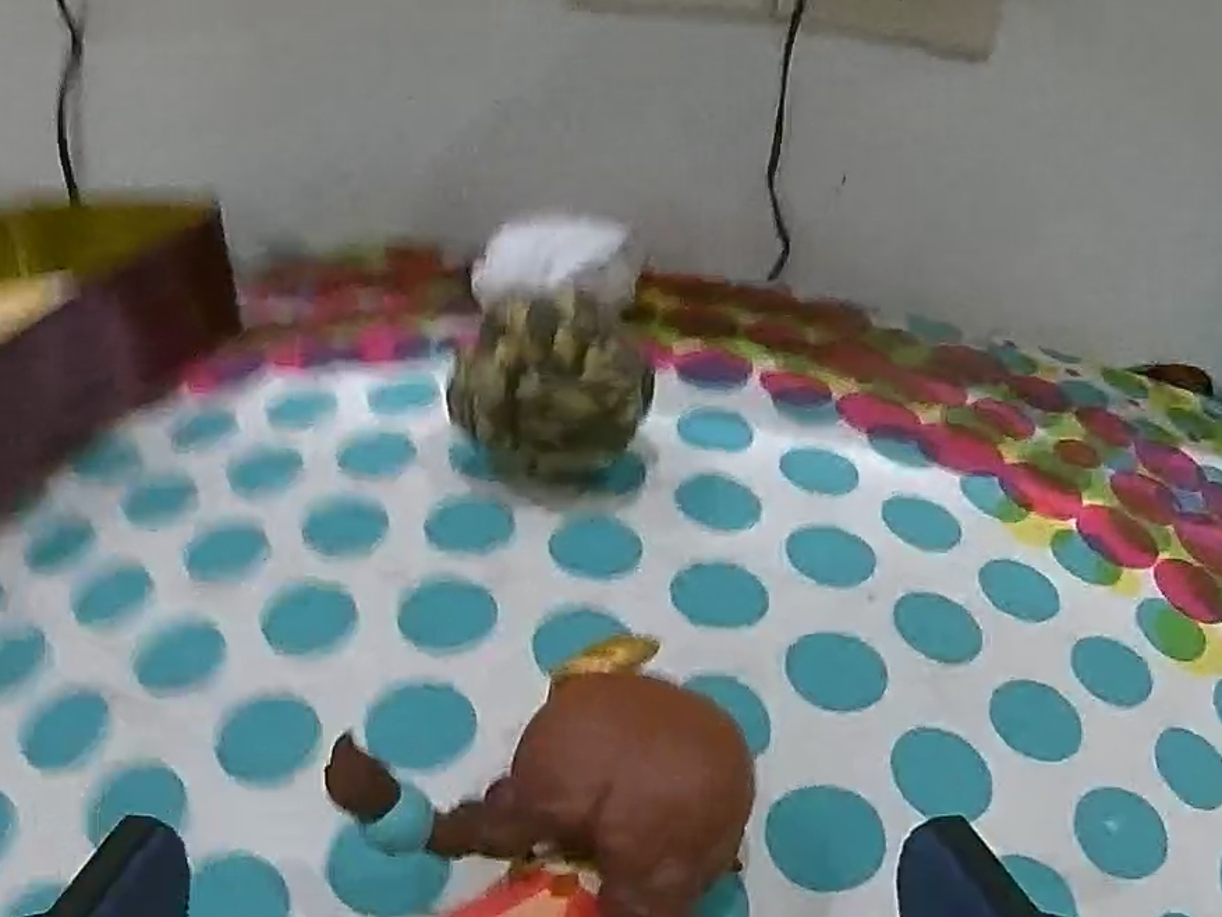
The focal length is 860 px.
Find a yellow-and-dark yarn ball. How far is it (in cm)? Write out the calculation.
Pixel: (549, 388)
Edge pixels: (504, 470), (600, 303)
Span in pixels = √((600 − 504)² + (470 − 303)²) = 193 px
Real span ≈ 5.1 cm
Distance from the camera = focal length × real span ÷ span in pixels = 860 × 5.1 ÷ 193 = 22.7 cm
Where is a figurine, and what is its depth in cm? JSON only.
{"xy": [627, 778], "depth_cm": 12.7}
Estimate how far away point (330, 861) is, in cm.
15.7
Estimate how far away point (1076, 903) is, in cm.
14.1
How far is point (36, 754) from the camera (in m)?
0.17
